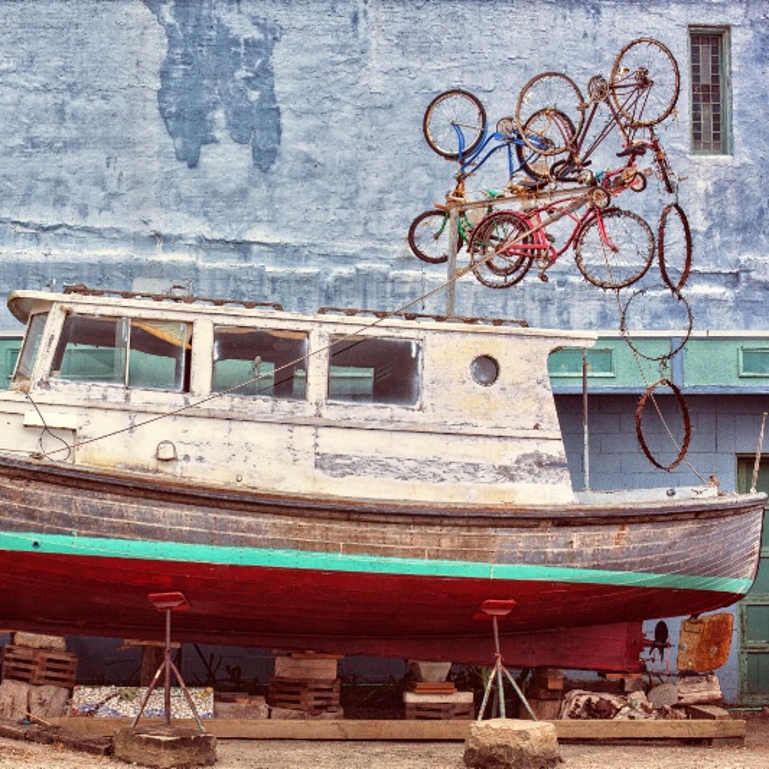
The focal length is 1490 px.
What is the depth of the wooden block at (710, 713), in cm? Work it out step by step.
Endpoints: (684, 711), (729, 712)
Real size ≈ 36.3 cm
Size in the image = √((729 - 684)² + (712 - 711)²) = 45 px
Depth = focal length × real size / size in the image = 1490 × 36.3 / 45 = 1201.9 cm
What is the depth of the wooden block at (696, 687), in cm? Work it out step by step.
Endpoints: (677, 690), (722, 690)
Real size ≈ 37.9 cm
Size in the image = 722 - 677 = 45 px
Depth = focal length × real size / size in the image = 1490 × 37.9 / 45 = 1254.9 cm
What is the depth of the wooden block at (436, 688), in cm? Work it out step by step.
Endpoints: (411, 688), (455, 688)
Real size ≈ 35.9 cm
Size in the image = 455 - 411 = 44 px
Depth = focal length × real size / size in the image = 1490 × 35.9 / 44 = 1215.7 cm
